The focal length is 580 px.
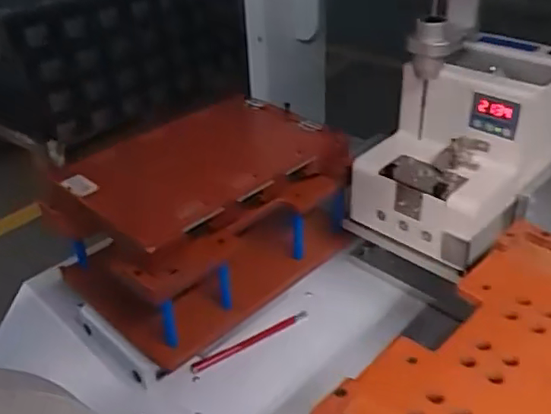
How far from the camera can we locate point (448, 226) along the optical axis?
1.647 ft

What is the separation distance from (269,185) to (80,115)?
1.827m

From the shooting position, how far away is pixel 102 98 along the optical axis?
2.203m

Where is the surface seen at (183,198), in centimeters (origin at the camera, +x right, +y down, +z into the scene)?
(-8.0, -0.8, 50.8)

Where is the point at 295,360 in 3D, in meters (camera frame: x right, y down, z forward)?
(0.020, 0.151, 0.576)

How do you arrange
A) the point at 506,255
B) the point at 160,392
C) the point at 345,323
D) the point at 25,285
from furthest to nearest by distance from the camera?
the point at 25,285
the point at 345,323
the point at 160,392
the point at 506,255

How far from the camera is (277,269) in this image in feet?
2.047

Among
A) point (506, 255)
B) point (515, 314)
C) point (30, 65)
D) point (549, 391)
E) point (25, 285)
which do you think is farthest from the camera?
point (30, 65)

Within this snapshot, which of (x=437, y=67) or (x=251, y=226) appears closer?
(x=437, y=67)

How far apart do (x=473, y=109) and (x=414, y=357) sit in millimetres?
241

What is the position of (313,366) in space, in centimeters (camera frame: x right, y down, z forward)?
(3.7, 15.6, 57.0)

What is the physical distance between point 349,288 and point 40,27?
1728 millimetres

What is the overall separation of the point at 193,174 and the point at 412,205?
0.201 metres

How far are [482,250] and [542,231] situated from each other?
0.170 ft

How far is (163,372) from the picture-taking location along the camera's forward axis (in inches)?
21.67

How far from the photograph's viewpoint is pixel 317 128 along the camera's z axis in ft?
1.961

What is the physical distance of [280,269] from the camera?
2.053 feet

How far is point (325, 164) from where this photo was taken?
0.572 m

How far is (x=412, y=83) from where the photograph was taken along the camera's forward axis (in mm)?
557

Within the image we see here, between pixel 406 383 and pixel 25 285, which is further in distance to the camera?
pixel 25 285

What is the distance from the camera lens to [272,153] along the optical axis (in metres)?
0.566

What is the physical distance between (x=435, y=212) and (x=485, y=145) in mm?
81

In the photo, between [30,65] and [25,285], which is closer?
[25,285]
